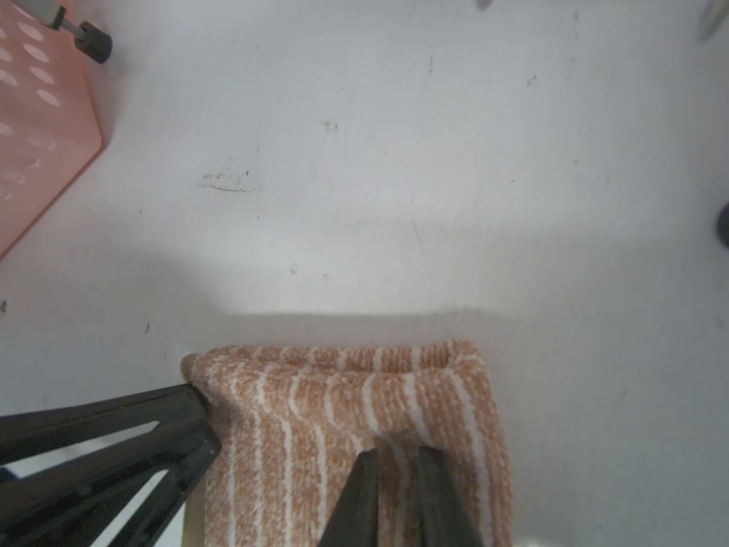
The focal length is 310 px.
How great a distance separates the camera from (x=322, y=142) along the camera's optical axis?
0.427 ft

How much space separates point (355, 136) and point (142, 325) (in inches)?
5.47

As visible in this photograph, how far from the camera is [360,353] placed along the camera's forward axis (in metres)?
0.109

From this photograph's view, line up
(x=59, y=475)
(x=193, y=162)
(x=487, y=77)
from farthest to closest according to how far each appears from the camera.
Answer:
(x=193, y=162) > (x=487, y=77) > (x=59, y=475)

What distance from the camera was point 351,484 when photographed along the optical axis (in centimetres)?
7.5

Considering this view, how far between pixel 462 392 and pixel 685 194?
8.4cm

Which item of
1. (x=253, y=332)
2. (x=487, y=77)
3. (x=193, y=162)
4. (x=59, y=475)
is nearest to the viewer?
(x=59, y=475)

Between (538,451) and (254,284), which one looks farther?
(254,284)

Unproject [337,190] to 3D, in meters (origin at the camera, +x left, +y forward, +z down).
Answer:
(0.011, 0.126, -0.031)

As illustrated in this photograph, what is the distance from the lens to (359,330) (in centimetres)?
11.7

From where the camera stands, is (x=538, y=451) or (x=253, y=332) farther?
(x=253, y=332)

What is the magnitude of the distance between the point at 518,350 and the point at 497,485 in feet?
0.125

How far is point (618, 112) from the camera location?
0.095 meters

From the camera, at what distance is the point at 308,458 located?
0.349ft

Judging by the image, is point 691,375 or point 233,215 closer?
point 691,375

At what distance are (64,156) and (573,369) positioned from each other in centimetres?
25.4

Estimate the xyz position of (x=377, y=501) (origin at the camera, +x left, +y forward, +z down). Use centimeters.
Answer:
(-0.3, 7.2, 5.2)

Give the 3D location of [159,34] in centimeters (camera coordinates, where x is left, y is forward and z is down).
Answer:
(11.0, 17.1, -11.9)

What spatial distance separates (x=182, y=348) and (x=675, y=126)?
0.665 feet

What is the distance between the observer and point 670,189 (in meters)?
0.089

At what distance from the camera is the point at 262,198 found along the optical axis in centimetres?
13.8

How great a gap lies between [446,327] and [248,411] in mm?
81

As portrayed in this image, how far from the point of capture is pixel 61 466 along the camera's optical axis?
8.6cm
